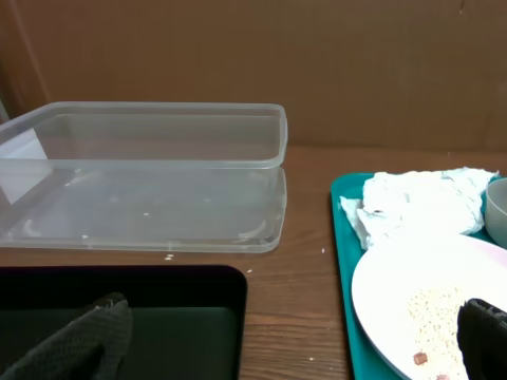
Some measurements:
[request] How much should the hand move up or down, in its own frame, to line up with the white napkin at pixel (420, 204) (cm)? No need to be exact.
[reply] down: 11 cm
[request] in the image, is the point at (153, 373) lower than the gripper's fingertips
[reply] yes
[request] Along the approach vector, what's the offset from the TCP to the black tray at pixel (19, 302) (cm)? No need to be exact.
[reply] 14 cm
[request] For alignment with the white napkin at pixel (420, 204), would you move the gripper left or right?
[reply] right
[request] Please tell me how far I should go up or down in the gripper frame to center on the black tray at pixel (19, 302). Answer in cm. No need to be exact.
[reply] down: 14 cm
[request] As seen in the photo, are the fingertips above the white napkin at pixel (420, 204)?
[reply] no
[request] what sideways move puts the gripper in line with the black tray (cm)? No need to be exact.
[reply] left: 23 cm
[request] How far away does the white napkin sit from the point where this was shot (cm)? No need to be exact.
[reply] 39 cm
